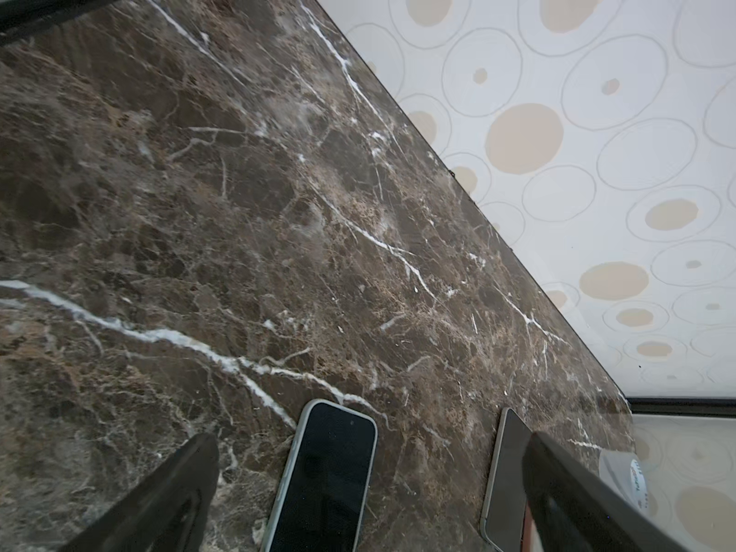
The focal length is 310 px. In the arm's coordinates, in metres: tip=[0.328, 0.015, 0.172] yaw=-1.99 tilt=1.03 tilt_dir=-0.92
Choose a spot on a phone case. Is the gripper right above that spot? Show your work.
Phone case: pixel (306, 411)
Going straight down, the gripper lands at: (222, 426)
Gap right in the image ~ 0.059 m
Gap up in the image ~ 0.009 m
Image right, in the arm's axes = (cos(yaw), sin(yaw)) = (cos(-1.99), sin(-1.99)) = (-0.407, -0.913)
Image up, in the arm's axes = (-sin(yaw), cos(yaw)) = (0.913, -0.407)
Move = gap right * image right + gap up * image up = 0.059 * (-0.407, -0.913) + 0.009 * (0.913, -0.407) = (-0.016, -0.058) m
Target = tip + move = (0.328, 0.015) + (-0.016, -0.058) = (0.312, -0.043) m
Distance to move = sqrt((-0.016)**2 + (-0.058)**2) = 0.060 m
Lined up (within 0.02 m)? 0.060 >= 0.02, so no
